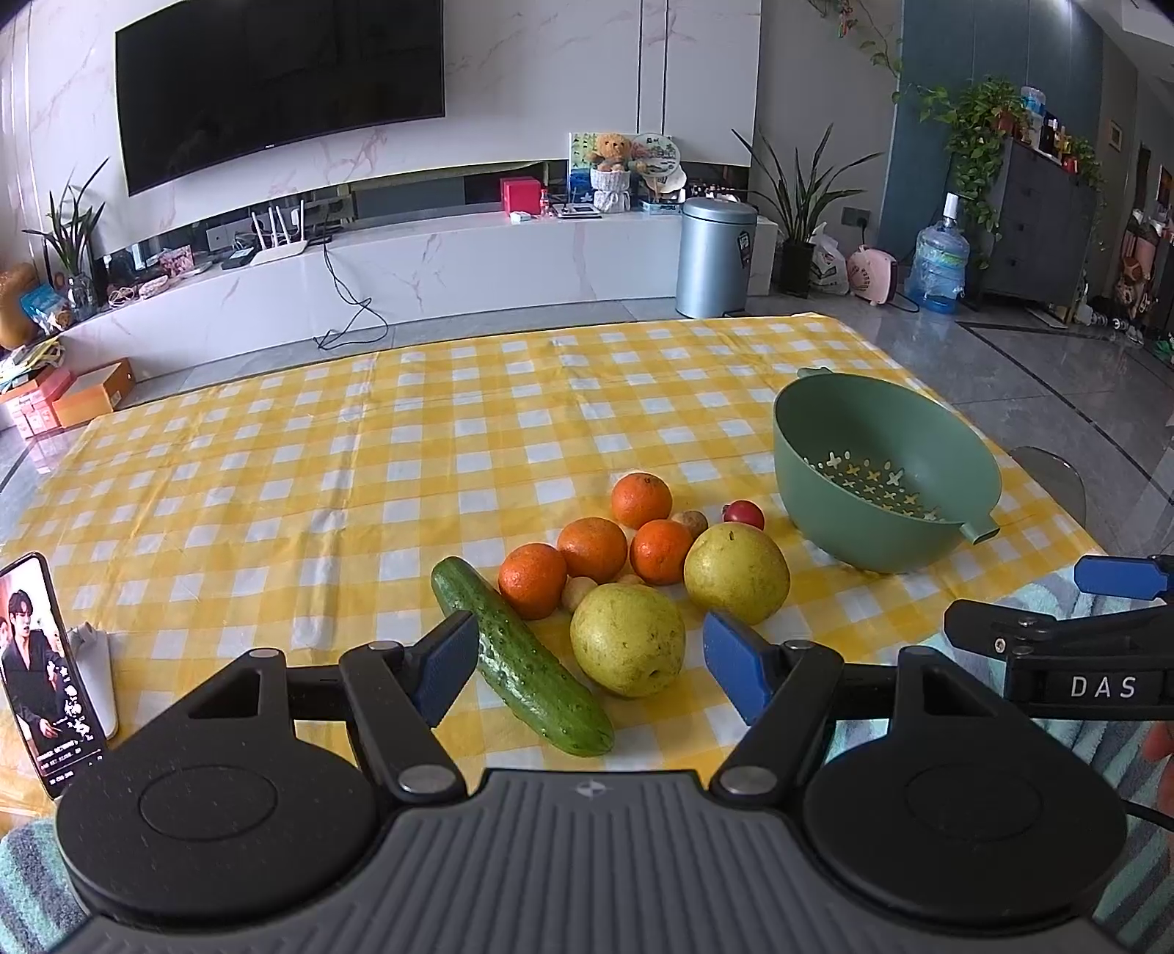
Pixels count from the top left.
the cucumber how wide Just about 3.7 centimetres.
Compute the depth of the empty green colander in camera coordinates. The empty green colander sits about 46.3 centimetres away.
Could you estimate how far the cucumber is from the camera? Around 28.5 centimetres.
